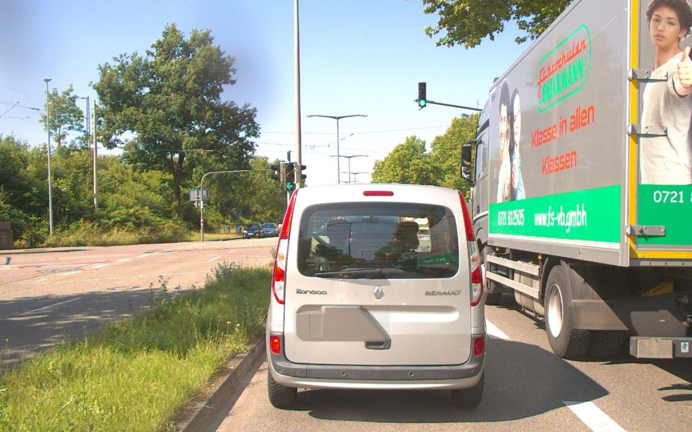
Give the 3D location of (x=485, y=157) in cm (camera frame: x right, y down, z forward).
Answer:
(255, -102, 1229)

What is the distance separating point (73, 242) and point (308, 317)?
42325mm

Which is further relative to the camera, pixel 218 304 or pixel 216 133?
pixel 216 133

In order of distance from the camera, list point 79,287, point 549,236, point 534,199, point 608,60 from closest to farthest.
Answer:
point 608,60 < point 549,236 < point 534,199 < point 79,287

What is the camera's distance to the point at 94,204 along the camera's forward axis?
49425 mm

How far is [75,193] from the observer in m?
52.8

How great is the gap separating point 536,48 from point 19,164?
4526 cm

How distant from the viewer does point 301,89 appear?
77.2 ft

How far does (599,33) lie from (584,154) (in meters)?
1.10

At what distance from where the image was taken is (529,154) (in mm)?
8960

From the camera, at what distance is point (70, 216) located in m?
46.2

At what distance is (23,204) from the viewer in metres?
44.8

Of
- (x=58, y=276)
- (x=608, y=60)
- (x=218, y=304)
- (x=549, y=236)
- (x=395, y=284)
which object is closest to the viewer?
(x=395, y=284)

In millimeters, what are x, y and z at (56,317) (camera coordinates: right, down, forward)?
(-4918, 1649, 11552)

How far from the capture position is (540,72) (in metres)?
8.49

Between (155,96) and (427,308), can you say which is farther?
(155,96)

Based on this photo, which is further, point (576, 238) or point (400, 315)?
point (576, 238)

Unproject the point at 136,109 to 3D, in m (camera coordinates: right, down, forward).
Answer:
(-21.78, -10.61, 70.68)

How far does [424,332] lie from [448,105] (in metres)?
19.8

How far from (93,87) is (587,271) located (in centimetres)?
6937

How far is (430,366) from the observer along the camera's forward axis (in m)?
4.97

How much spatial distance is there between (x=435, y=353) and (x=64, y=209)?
45448 mm

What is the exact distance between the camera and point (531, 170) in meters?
8.84
